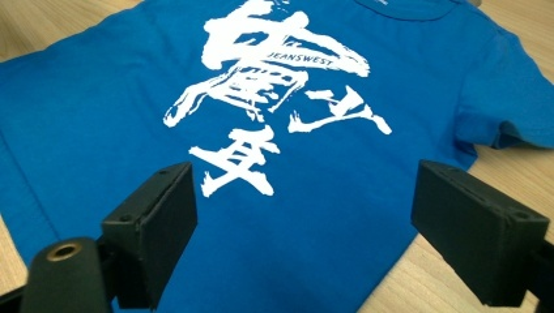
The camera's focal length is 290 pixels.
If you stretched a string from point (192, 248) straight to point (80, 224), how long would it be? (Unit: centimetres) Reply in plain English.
The estimated distance from point (80, 224) to point (192, 248) is 7 centimeters.
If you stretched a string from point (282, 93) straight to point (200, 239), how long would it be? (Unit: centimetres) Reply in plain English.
The estimated distance from point (200, 239) to point (282, 93) is 13 centimeters.
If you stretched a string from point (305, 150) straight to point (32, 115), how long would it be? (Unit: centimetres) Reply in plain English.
The estimated distance from point (32, 115) to point (305, 150) is 20 centimeters.
